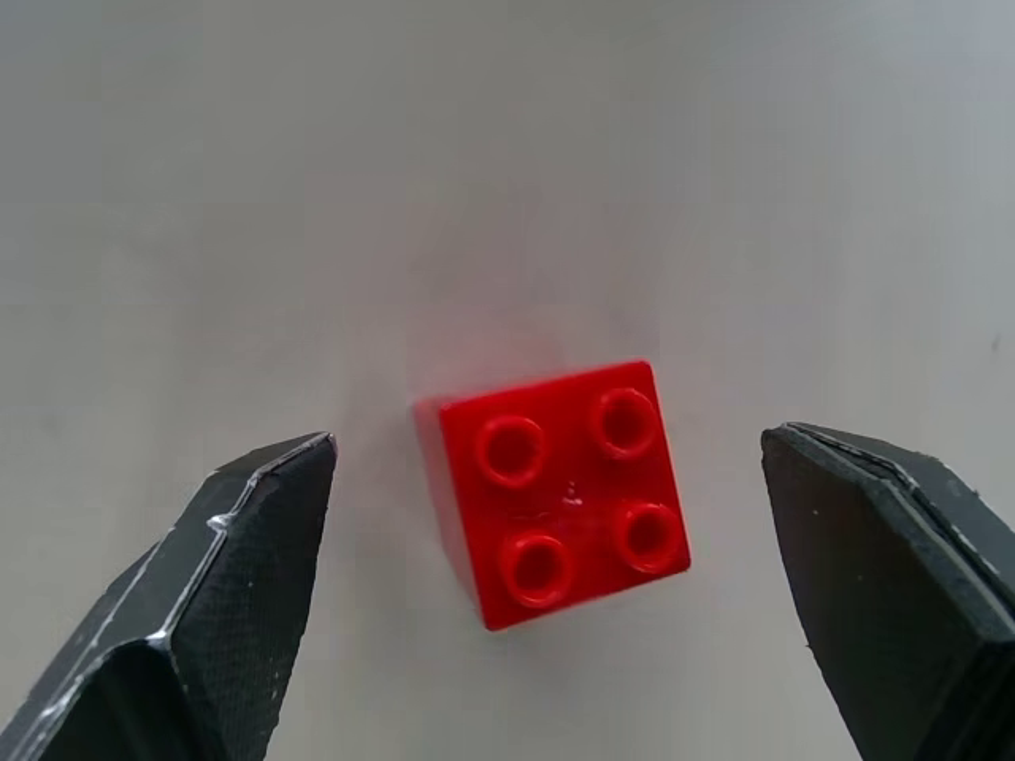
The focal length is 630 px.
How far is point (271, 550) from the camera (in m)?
0.075
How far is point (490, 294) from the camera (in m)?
0.121
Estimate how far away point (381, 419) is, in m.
0.115
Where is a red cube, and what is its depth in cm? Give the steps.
Position in the image: (551, 471)
Edge pixels: (531, 384), (578, 601)
Size in pixels = sqrt((578 - 531)**2 + (601 - 384)**2) = 222 px
Real size ~ 3.3 cm
Distance from the camera = focal length * real size / size in pixels = 630 * 3.3 / 222 = 9.4 cm
